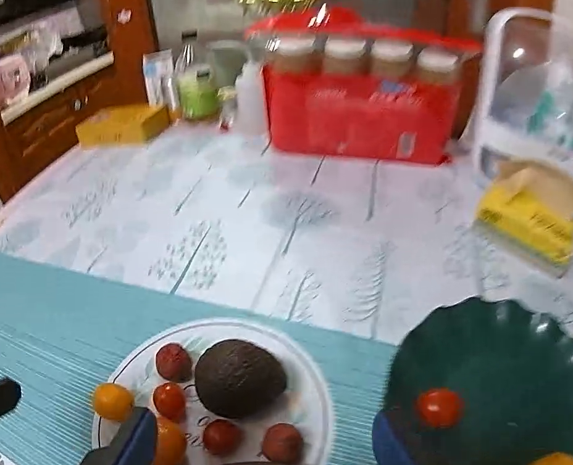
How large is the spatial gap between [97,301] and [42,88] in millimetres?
1458

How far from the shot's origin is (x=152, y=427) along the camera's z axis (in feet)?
0.313

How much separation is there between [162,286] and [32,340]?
0.534ft

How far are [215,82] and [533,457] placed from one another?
2.454 ft

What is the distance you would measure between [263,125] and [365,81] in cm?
23.5

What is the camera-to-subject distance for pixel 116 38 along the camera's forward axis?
0.740m

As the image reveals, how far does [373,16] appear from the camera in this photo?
633 mm

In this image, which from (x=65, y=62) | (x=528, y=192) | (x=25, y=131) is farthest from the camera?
(x=65, y=62)

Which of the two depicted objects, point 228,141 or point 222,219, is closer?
point 222,219

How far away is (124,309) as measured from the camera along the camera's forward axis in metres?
0.363

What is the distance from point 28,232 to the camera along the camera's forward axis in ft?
1.621

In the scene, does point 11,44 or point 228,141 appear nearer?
point 228,141

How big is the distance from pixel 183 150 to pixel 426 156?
0.409 m

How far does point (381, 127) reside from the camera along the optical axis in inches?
21.46

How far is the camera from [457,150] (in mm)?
634

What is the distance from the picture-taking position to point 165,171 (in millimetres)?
589

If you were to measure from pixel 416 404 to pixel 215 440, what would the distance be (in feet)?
0.517

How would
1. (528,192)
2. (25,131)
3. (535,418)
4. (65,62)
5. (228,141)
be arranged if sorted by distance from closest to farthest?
(535,418), (528,192), (228,141), (25,131), (65,62)

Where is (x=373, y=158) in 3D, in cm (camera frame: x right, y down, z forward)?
(13.8, -12.1, 58.8)

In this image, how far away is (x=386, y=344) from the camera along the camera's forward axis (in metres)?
0.324

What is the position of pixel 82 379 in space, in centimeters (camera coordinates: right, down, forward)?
(-19.2, 13.0, 29.6)

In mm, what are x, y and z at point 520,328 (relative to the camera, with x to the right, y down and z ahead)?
(230, 81, 310)

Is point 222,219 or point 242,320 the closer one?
point 242,320
